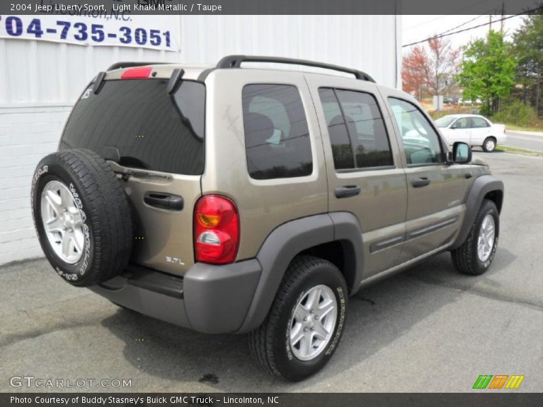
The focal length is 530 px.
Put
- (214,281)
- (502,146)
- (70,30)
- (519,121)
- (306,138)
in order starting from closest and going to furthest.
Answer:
(214,281) < (306,138) < (70,30) < (502,146) < (519,121)

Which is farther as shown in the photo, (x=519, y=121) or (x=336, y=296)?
(x=519, y=121)

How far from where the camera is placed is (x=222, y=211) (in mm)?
2760

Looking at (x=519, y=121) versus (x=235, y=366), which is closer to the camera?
(x=235, y=366)

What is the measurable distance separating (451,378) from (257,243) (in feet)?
5.14

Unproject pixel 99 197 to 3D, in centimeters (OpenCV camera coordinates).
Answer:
(-92, -3, 284)

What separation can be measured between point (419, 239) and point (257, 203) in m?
1.93

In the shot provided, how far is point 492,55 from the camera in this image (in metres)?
42.4

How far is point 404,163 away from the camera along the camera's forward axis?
4.08 meters

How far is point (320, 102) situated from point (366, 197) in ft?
2.37

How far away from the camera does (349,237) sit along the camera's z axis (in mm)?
3467

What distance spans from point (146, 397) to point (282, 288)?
40.4 inches

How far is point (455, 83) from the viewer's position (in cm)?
4903

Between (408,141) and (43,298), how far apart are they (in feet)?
11.3

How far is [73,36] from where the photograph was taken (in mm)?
5859

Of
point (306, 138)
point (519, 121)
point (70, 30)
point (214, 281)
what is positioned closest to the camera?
point (214, 281)

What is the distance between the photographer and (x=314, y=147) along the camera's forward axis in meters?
3.31

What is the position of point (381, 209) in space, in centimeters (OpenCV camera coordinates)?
(79, 4, 380)

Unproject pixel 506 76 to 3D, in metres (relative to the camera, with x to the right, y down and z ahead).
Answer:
(18.83, -10.16, 42.59)

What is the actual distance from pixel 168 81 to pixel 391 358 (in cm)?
233

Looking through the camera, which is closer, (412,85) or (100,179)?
(100,179)

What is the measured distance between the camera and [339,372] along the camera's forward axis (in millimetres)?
3443

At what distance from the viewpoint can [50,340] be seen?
3885 millimetres
